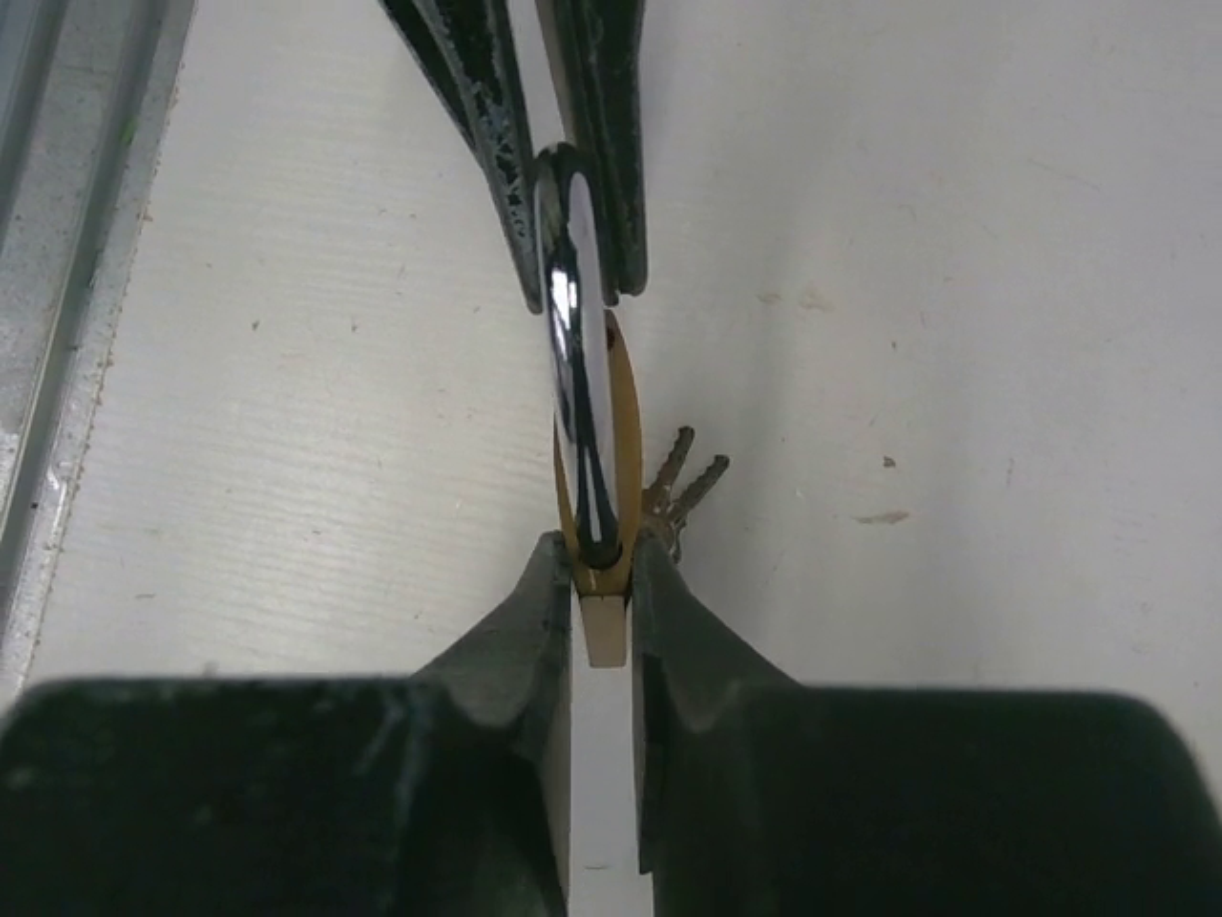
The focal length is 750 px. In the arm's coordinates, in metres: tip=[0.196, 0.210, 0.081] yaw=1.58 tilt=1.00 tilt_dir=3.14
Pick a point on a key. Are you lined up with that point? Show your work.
Key: at (663, 511)
Going straight down, the gripper lands at: (606, 551)
Error right in the image ≈ 0.017 m
Error up in the image ≈ 0.012 m
Image right, in the arm's axes = (cos(yaw), sin(yaw)) = (cos(1.58), sin(1.58)) = (-0.009, 1.000)
Image up, in the arm's axes = (-sin(yaw), cos(yaw)) = (-1.000, -0.009)
Move = error right × image right + error up × image up = 0.017 × (-0.009, 1.000) + 0.012 × (-1.000, -0.009) = (-0.012, 0.017) m
Target = tip + move = (0.196, 0.210) + (-0.012, 0.017) = (0.184, 0.227) m
Distance to move = √((-0.012)² + 0.017²) = 0.021 m
Lined up (within 0.02 m)? 0.021 ≥ 0.02, so no
